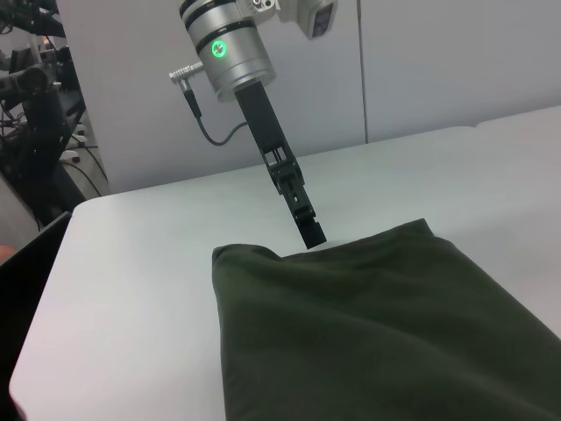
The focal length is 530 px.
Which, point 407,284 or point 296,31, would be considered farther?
point 296,31

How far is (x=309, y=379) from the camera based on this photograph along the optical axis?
1.149ft

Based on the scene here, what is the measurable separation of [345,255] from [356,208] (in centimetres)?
13.6

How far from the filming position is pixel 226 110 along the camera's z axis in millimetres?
792

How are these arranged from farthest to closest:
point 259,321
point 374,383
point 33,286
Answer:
point 33,286
point 259,321
point 374,383

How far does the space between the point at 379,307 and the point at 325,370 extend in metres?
0.081

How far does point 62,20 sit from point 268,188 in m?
0.350

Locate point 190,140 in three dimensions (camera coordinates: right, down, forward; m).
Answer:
(-0.143, -0.107, 0.801)

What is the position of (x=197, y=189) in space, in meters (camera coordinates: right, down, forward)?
(-0.123, -0.030, 0.739)

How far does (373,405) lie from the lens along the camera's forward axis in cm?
32.2

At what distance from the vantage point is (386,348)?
36.9 centimetres

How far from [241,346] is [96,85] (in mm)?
508

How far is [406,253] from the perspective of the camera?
18.43 inches

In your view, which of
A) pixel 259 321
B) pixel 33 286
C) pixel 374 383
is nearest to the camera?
pixel 374 383

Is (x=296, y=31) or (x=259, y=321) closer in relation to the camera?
(x=259, y=321)

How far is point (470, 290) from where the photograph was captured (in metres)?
0.419

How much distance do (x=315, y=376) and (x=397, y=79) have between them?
0.580 metres

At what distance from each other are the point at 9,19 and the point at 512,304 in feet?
4.754

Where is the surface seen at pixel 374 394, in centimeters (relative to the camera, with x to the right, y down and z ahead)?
(5.5, 11.3, 33.1)

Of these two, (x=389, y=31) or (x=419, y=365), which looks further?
(x=389, y=31)

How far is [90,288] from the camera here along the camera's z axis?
1.739 ft

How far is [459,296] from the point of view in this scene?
41.4 cm

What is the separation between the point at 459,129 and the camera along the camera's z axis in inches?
32.30
